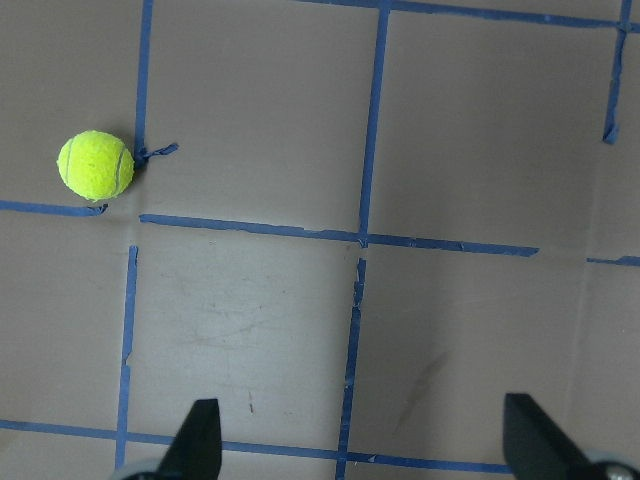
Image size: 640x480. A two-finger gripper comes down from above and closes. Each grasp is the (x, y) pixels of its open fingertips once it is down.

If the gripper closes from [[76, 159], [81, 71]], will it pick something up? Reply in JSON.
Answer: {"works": false, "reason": "finger_hits_object"}

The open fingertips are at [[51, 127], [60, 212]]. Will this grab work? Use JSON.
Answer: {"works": false, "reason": "misses"}

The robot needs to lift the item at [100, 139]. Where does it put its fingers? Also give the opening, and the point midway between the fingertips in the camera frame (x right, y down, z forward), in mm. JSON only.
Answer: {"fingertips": [[94, 209], [105, 122]], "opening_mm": 85, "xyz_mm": [-218, -71, 450]}

